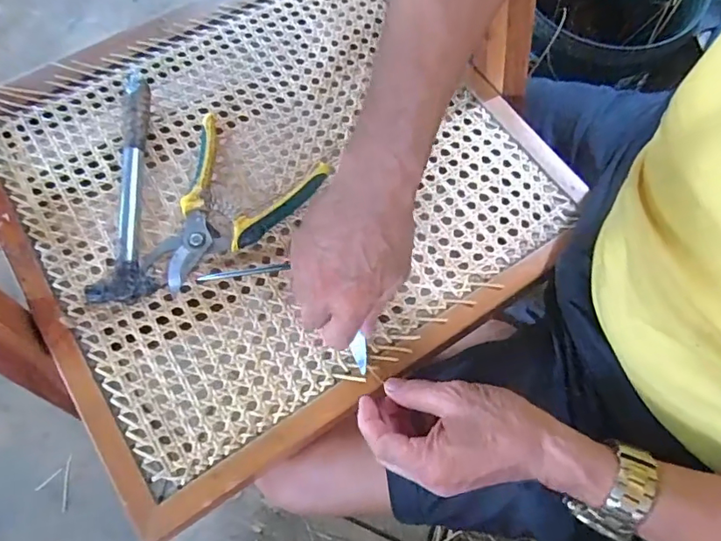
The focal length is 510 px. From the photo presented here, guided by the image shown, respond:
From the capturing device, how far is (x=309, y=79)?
1.801 feet

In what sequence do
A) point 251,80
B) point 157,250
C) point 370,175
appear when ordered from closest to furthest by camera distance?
1. point 370,175
2. point 157,250
3. point 251,80

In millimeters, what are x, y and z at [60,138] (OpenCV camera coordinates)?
(-304, -134, 514)

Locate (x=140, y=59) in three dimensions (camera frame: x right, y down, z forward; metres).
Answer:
(-0.239, -0.229, 0.551)

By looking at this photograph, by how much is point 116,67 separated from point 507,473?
0.55 m

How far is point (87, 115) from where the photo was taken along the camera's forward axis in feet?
1.72

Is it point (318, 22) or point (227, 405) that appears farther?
point (318, 22)

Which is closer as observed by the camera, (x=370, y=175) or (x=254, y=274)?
(x=370, y=175)

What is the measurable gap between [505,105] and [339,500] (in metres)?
0.43

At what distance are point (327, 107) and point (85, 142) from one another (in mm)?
250

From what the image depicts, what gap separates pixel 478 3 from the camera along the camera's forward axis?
333 millimetres

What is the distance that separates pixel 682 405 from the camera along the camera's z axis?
0.35 m

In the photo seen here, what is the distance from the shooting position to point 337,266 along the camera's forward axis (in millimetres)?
363

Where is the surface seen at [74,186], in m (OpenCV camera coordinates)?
(-0.279, -0.081, 0.494)

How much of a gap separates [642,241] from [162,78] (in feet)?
1.60

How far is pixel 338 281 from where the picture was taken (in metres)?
0.36

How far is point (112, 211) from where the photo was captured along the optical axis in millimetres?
485

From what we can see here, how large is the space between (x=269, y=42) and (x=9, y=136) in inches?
11.26

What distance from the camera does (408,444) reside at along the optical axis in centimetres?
36.6

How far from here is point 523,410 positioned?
0.35m

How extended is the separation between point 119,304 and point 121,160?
152mm

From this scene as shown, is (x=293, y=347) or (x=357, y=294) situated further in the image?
(x=293, y=347)

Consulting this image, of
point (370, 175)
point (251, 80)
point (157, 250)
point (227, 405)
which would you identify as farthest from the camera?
point (251, 80)
